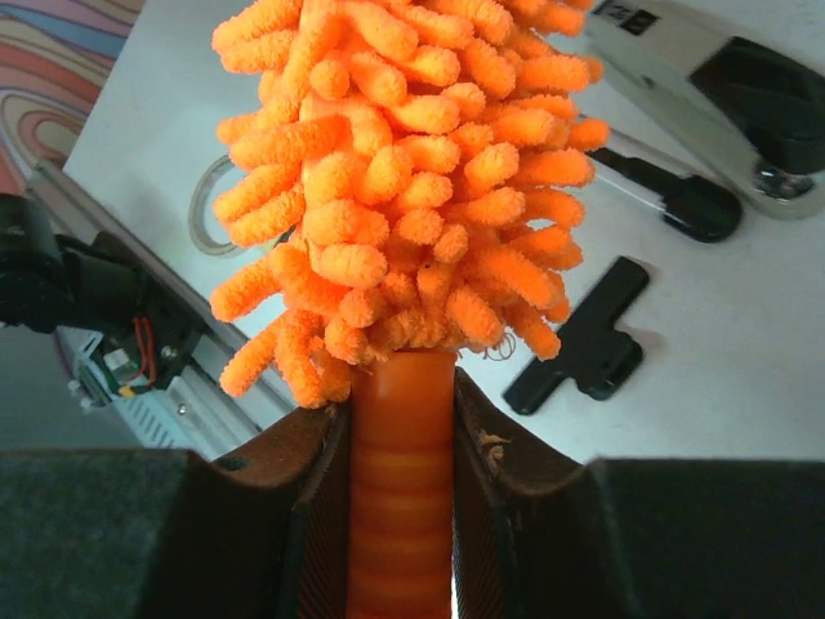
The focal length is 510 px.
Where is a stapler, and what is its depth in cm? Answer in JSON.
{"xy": [743, 106], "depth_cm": 21.1}
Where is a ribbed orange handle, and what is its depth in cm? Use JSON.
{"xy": [402, 400], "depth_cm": 10.4}
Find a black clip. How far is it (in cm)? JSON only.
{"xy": [600, 355], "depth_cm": 25.8}
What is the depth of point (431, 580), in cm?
10.0
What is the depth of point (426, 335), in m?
0.104
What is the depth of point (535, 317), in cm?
11.9
